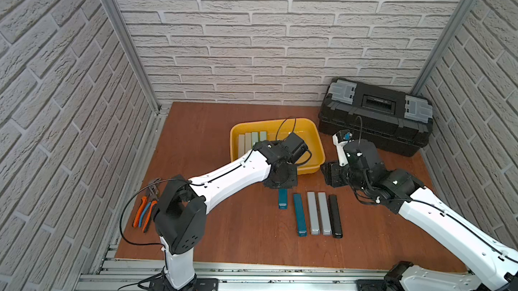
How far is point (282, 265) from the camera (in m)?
0.813
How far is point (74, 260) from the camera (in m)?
0.751
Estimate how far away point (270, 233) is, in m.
0.863
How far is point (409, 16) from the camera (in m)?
0.935
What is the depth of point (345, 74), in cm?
113.1
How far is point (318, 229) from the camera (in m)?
0.848
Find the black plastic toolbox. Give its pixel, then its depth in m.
(391, 120), 0.964 m
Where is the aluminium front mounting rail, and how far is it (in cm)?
(118, 288), 65.8 cm
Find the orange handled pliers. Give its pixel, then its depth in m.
(144, 199), 0.919 m
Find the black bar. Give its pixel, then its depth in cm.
(337, 230), 85.8 cm
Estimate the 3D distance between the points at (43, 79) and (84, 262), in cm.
54.8
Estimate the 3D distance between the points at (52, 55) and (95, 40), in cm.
20.2
